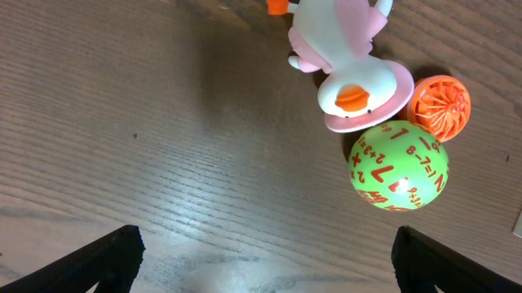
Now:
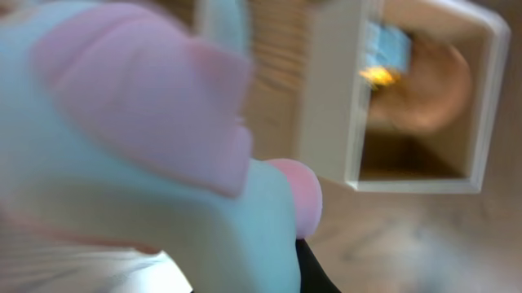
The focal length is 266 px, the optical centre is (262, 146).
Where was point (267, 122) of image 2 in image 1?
[499, 160]
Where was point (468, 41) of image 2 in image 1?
out of view
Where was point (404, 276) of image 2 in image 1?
out of view
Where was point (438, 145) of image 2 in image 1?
out of view
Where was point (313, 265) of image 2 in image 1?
on the gripper
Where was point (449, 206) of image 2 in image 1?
out of view
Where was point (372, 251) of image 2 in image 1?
out of view
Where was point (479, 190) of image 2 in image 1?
out of view
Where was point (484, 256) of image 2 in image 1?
out of view
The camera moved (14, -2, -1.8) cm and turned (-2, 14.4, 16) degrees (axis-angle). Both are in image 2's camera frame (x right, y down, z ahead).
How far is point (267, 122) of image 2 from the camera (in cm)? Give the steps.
Match in image 1: (499, 160)
Lens distortion: small
Corrected for the turn = (499, 160) rotated by (2, -14.4, -16) degrees = (395, 102)
Disparity in x = 395 - 267 = 128 px
Pixels from centre = 395 - 262 = 133 px
Depth = (focal length * move right - pixels from centre * move ahead) / disparity = (266 * 14 - 133 * (-1.8)) / 128 = (3724 - (-239.4)) / 128 = 3963.4 / 128 = 31.0 cm
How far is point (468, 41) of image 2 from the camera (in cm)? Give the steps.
Match in image 1: out of view, so can't triangulate
Estimated depth ~ 29.0 cm
